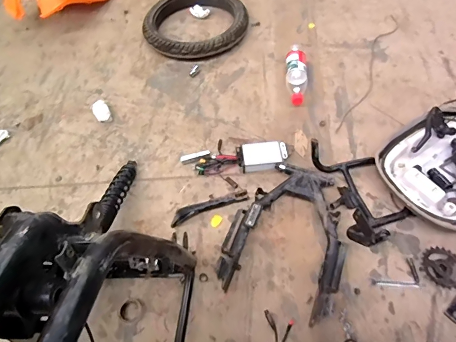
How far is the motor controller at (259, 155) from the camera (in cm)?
94.6
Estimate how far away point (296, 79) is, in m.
1.08
